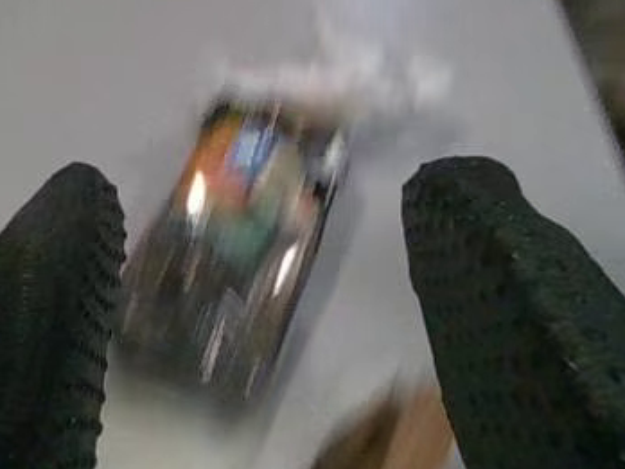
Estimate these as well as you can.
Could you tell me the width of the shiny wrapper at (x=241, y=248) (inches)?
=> Maybe 2.0 inches.
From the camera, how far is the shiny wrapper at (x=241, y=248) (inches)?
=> About 9.0 inches from the camera.
